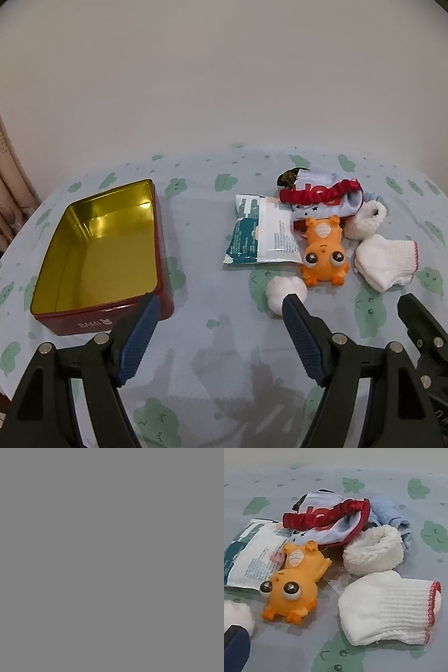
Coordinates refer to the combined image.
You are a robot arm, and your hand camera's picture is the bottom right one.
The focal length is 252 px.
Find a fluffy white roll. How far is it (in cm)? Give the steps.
Position in the image: (373, 549)
Edges: (342, 556), (402, 544)
Size in pixels = √((402 − 342)² + (556 − 544)²) = 61 px
True size ≈ 6.1 cm
Distance = focal length × true size / size in pixels = 252 × 6.1 / 61 = 25.2 cm
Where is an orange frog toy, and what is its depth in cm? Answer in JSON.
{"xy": [296, 586], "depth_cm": 21.0}
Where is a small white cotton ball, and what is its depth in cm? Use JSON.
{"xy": [233, 618], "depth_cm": 19.7}
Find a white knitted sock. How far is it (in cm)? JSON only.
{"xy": [389, 610], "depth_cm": 20.3}
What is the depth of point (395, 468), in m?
0.49
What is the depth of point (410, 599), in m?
0.20
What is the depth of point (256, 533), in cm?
30.2
